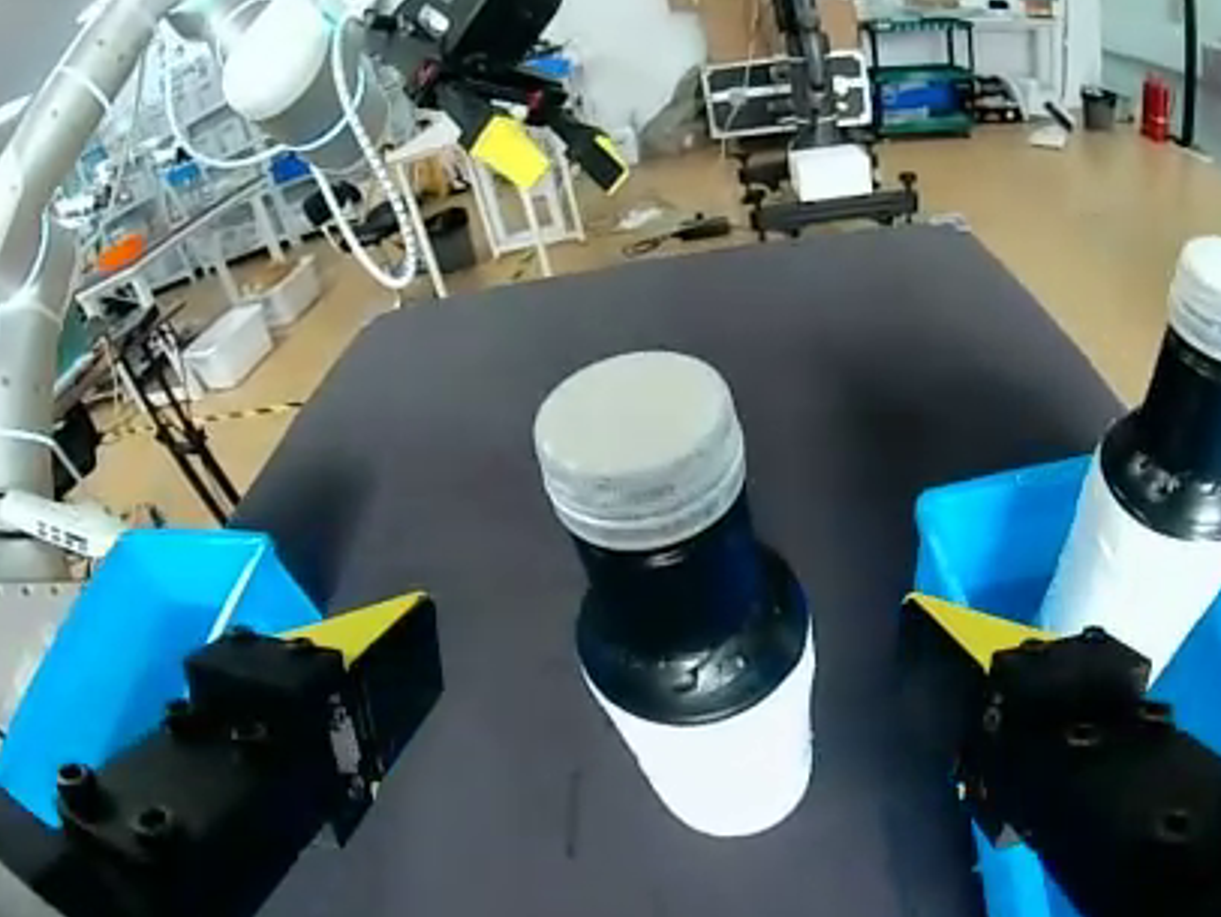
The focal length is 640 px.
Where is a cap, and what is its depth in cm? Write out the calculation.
Pixel: (642, 440)
Endpoints: (542, 476), (737, 427)
Apparent span = √((737 - 542)² + (476 - 427)²) = 201 px
Real span ≈ 3.8 cm
Distance = focal length × real span / apparent span = 640 × 3.8 / 201 = 12.1 cm
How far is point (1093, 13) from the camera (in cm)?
342.5
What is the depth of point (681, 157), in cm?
370.0
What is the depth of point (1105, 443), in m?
0.170
